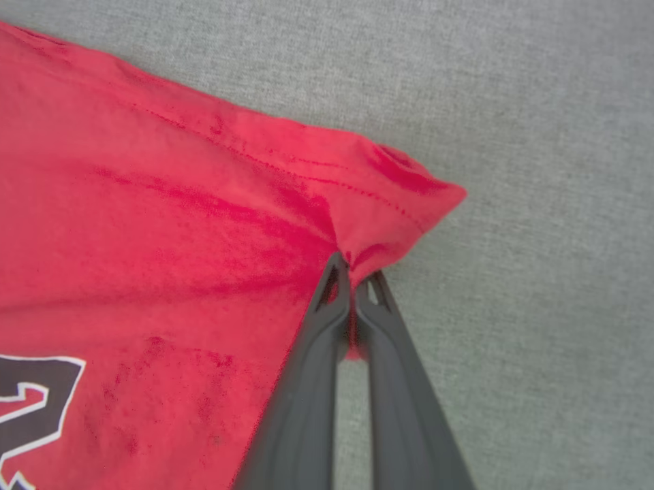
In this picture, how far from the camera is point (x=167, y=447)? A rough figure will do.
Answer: The estimated depth of point (x=167, y=447) from the camera is 148mm.
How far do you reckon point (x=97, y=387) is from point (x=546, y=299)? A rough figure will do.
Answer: Point (x=97, y=387) and point (x=546, y=299) are 201mm apart.
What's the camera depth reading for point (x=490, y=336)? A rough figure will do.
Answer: Point (x=490, y=336) lies at roughly 141mm from the camera.
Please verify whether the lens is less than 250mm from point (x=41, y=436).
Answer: Yes
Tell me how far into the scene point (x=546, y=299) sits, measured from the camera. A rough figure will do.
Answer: Point (x=546, y=299) appears at a camera distance of 139mm.
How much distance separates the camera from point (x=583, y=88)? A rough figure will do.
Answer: The depth of point (x=583, y=88) is 139mm.
